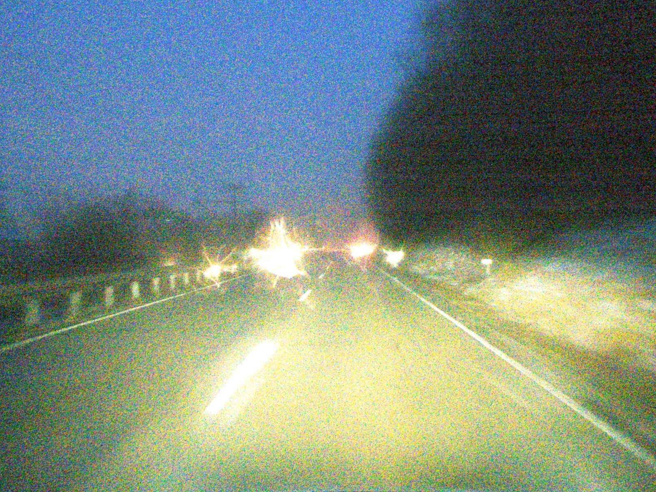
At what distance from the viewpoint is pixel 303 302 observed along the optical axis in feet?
56.5

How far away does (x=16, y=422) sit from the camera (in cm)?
580

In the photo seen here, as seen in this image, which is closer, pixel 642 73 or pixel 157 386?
pixel 157 386

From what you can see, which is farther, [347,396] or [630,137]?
[630,137]

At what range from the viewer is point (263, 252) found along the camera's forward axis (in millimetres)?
42595

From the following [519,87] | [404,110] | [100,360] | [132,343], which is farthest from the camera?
[404,110]

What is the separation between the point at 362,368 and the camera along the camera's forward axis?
27.1 feet

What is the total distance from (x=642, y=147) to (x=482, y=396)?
32.5ft

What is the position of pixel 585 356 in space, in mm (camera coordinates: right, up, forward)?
(3264, -1331, 8281)

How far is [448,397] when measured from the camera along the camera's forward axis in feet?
22.0

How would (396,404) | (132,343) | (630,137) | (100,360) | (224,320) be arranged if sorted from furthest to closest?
(630,137), (224,320), (132,343), (100,360), (396,404)

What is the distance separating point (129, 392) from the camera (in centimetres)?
671

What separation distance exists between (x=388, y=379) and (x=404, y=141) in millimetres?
39568

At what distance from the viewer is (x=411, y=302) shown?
56.3 ft

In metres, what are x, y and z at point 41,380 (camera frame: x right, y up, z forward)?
(-3.16, -1.41, 7.50)

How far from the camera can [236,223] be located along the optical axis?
48.8 metres

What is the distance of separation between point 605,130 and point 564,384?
484 inches

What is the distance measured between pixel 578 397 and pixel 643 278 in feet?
15.4

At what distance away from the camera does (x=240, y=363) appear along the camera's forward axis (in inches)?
341

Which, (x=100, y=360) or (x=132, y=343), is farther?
(x=132, y=343)

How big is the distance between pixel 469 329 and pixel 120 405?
722 cm

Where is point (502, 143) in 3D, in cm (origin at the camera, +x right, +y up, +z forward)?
(703, 393, 2648)

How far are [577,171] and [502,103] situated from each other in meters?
4.24
